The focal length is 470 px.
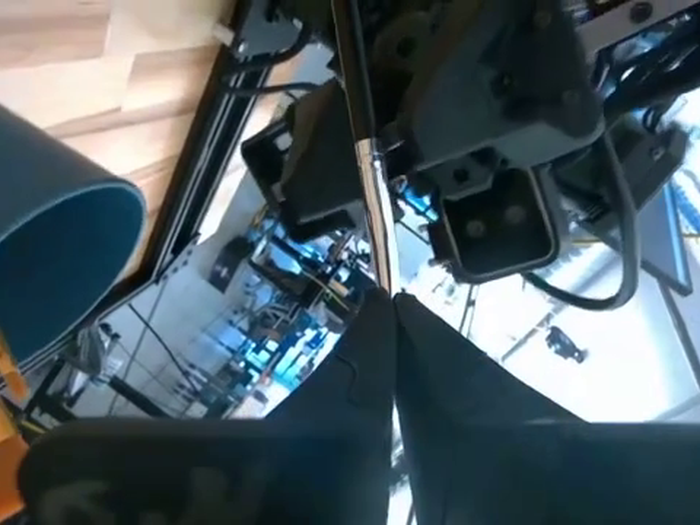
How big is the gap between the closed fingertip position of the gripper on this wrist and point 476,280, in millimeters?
120

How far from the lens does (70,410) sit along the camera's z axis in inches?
107.30

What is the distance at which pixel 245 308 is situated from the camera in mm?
4483

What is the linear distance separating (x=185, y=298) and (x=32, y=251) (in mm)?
4285

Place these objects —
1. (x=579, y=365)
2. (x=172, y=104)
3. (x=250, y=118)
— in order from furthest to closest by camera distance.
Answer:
(x=579, y=365) > (x=250, y=118) > (x=172, y=104)

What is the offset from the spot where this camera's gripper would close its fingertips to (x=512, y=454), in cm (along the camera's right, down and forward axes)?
(0.4, -0.1, -6.4)

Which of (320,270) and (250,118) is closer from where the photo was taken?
(250,118)

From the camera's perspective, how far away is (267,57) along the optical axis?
414 millimetres

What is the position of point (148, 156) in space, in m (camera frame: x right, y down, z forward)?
(-0.176, -0.092, 0.414)

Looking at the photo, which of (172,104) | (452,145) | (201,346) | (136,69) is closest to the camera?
(452,145)

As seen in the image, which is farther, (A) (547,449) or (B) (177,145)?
(B) (177,145)

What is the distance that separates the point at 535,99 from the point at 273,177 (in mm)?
122

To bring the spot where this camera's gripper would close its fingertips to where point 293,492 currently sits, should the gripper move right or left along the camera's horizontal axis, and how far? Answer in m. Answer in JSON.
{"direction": "left", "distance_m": 0.016}

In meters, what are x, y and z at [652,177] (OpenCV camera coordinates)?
(0.153, -0.043, 0.234)

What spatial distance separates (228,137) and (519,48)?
40.3cm

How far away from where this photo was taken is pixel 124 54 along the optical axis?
304mm

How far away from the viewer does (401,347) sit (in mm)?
83

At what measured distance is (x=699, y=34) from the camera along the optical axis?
0.145m

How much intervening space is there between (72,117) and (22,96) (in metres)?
0.043

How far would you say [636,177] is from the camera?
23.6 cm

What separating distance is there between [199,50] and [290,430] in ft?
1.314

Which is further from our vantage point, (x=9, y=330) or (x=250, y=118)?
(x=250, y=118)

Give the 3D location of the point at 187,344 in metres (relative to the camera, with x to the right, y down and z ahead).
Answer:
(-1.465, 0.744, 4.266)

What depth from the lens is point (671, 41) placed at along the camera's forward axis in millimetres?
150

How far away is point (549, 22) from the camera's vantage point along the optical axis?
14.0cm

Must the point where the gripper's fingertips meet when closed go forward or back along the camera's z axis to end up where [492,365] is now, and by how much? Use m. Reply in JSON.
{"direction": "back", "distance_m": 0.038}

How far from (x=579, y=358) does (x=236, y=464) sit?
14.107 feet
